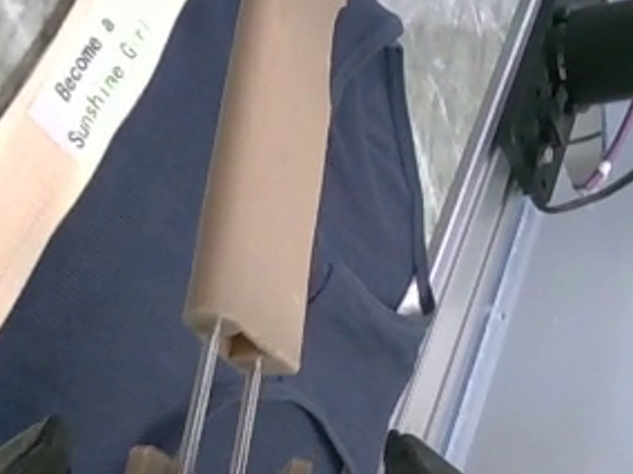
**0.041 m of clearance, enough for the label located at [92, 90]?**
Yes.

